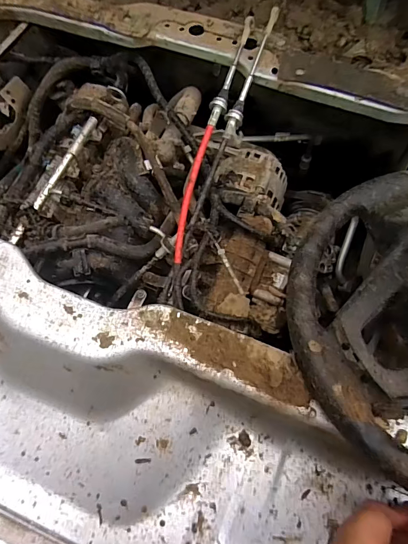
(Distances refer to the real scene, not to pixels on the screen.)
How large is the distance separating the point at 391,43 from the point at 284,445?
815mm

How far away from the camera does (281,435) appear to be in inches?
18.84

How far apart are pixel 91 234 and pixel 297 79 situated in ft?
1.249

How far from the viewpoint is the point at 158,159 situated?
0.634 m

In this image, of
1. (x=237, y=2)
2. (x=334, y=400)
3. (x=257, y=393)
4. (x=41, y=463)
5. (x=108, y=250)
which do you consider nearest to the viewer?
(x=334, y=400)

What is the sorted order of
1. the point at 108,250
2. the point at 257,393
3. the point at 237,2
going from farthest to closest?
1. the point at 237,2
2. the point at 108,250
3. the point at 257,393

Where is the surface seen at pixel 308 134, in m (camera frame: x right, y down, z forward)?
(0.212, -0.278, 0.783)

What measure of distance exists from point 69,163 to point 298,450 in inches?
21.56

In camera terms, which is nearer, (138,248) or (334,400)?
(334,400)

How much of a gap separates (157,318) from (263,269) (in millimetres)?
202

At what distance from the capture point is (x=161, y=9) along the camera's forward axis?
2.088 feet

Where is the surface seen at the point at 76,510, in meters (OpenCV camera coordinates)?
(-0.150, 0.280, 0.456)

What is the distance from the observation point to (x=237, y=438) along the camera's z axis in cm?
48.3

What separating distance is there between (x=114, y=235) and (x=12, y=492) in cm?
35.7

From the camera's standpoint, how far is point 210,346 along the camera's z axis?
0.416 metres

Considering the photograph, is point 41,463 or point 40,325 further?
point 41,463

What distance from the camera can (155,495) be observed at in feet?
1.501

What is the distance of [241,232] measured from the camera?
0.571 metres

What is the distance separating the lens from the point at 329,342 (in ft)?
1.253

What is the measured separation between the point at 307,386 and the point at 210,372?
0.325 feet

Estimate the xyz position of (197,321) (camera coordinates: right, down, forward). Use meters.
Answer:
(-0.007, 0.055, 0.430)

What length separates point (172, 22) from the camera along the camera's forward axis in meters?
0.629

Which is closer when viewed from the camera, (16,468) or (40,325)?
(40,325)
